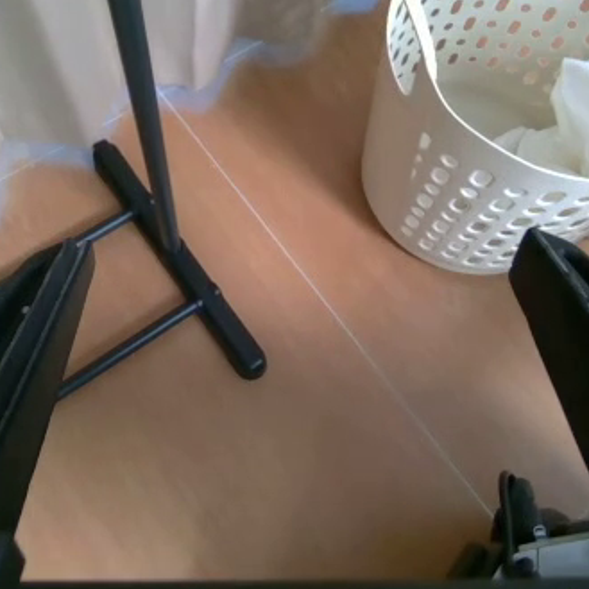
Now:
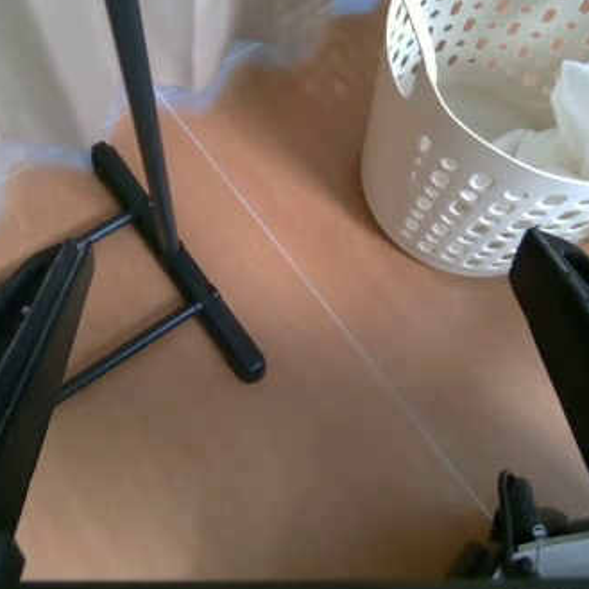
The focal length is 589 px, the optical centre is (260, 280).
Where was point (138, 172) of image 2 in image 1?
[140, 170]
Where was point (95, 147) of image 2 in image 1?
[97, 145]
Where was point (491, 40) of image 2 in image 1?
[492, 38]
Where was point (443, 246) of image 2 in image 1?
[443, 243]
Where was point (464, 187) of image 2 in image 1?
[464, 184]
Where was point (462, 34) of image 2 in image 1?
[463, 33]
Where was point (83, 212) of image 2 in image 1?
[84, 210]
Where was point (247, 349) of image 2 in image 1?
[248, 347]
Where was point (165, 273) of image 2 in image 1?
[166, 270]
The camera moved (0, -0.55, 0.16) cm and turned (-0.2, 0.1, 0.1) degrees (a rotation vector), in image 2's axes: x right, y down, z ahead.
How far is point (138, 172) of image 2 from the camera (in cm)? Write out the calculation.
In image 1: (140, 170)
Lens distortion: small
Without the rotation = (140, 170) rotated by (0.2, -0.1, -0.1) degrees = (139, 168)
Disparity in y = 168 - 172 = -4 px, too small to triangulate
Depth: about 89.9 cm
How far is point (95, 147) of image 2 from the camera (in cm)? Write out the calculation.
In image 1: (97, 145)
Lens distortion: small
Without the rotation = (97, 145) rotated by (0.2, -0.1, -0.1) degrees = (96, 143)
Disparity in y = 143 - 147 = -4 px, too small to triangulate
Depth: about 87.3 cm
